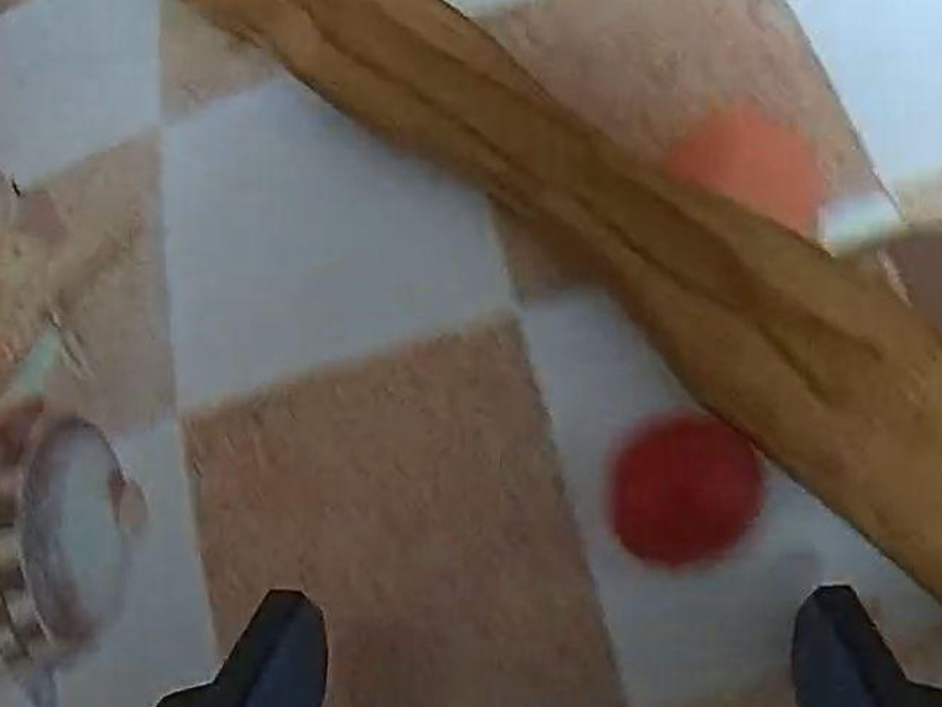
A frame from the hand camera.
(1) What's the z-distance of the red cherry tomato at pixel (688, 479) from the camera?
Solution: about 13.2 centimeters
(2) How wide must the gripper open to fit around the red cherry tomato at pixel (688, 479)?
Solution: about 2.3 centimeters
